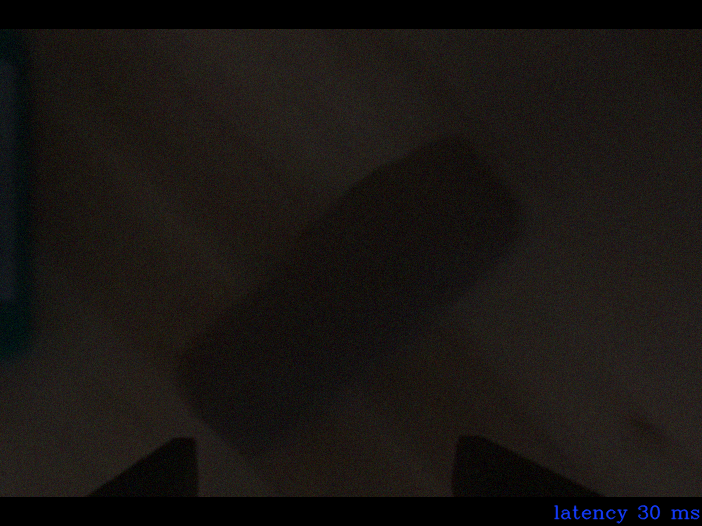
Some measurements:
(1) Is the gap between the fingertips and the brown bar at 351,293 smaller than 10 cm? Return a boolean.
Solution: true
